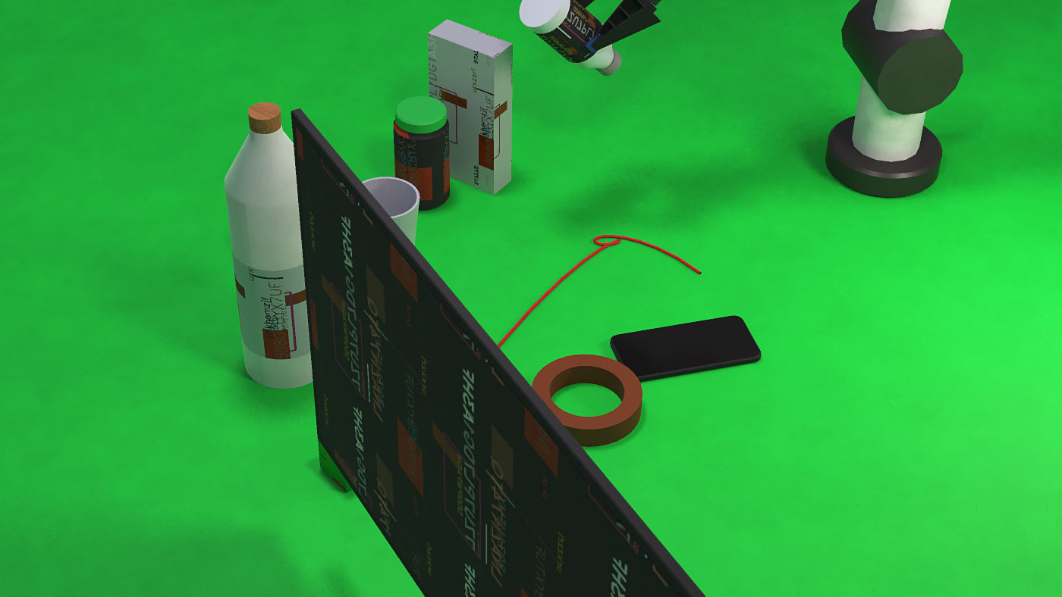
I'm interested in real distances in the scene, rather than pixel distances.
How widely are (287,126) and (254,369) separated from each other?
1.526 feet

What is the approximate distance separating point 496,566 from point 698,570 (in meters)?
0.42

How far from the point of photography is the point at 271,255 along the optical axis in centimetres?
173.1

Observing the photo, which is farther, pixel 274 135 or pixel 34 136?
pixel 34 136

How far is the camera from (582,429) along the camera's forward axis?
1.77 meters

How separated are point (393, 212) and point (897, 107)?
58.3cm

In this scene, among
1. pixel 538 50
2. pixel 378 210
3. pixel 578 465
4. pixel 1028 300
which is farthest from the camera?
pixel 538 50

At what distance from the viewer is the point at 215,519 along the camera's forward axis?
5.576 ft

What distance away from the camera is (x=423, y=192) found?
80.97 inches

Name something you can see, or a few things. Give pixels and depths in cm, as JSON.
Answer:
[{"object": "box", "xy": [474, 102], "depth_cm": 204.0}, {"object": "phone", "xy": [686, 348], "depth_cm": 188.8}]

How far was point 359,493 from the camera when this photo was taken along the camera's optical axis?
60.49 inches

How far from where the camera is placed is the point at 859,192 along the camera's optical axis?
6.948 ft

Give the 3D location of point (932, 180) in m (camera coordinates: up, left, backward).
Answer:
(0.139, -0.475, -2.126)

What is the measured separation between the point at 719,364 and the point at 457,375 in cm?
68.5

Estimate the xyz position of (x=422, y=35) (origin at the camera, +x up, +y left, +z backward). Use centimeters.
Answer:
(34.8, 14.4, -237.7)

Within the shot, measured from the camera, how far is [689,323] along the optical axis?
1919 mm

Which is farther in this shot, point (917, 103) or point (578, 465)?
point (917, 103)

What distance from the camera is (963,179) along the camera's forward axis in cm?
214.5
